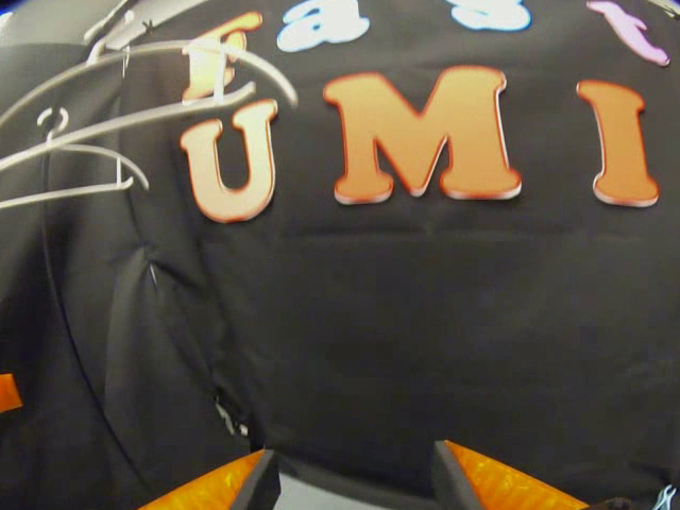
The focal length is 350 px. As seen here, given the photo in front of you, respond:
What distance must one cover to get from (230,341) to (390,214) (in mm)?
699

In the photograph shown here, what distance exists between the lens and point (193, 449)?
0.943 meters

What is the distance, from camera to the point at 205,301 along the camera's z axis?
1.021 metres

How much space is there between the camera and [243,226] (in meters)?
0.898

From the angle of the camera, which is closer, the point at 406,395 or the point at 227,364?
the point at 406,395

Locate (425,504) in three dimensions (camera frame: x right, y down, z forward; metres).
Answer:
(0.283, 0.900, 0.796)

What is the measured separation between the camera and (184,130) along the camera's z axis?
911mm

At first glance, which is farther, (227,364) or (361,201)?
(227,364)

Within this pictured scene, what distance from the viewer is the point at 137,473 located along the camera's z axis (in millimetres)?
783

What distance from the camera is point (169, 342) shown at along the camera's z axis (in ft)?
3.315

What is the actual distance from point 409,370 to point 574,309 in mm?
412

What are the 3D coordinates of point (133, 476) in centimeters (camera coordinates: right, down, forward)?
(-73.2, 81.8, 76.9)

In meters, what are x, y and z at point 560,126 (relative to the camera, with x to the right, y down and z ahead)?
(0.425, -0.310, 0.530)

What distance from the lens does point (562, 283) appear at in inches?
22.60

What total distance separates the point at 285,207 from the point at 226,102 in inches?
13.95

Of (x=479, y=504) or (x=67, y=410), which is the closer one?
(x=479, y=504)

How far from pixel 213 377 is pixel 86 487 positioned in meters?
0.705

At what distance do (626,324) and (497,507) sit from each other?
70.4 centimetres

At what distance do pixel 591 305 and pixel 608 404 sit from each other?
293mm

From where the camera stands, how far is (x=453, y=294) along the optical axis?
0.679m

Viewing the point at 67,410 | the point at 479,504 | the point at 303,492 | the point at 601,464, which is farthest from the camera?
the point at 303,492

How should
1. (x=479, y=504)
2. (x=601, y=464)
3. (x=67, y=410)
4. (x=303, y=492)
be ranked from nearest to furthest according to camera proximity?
(x=479, y=504), (x=601, y=464), (x=67, y=410), (x=303, y=492)

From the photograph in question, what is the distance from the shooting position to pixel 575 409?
0.575 metres
